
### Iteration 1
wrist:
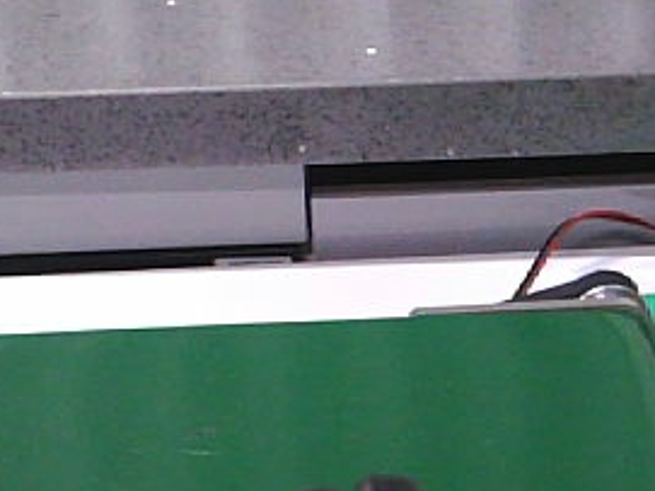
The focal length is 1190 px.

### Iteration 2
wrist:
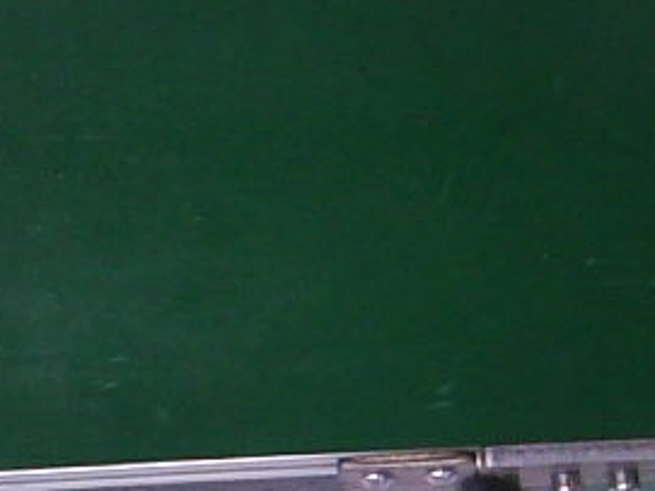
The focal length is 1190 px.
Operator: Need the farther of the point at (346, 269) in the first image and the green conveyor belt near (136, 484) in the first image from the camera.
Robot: point at (346, 269) in the first image
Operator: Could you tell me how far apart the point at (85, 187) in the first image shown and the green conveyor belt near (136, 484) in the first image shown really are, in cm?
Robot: 27.8
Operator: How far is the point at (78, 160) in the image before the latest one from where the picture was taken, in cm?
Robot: 55.0
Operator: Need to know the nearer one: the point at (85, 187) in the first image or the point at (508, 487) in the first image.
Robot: point at (508, 487) in the first image
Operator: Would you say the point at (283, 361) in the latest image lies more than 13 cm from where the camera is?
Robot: Yes
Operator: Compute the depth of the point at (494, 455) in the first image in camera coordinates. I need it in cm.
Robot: 32.2
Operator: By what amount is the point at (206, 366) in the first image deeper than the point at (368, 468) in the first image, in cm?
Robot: 5.0
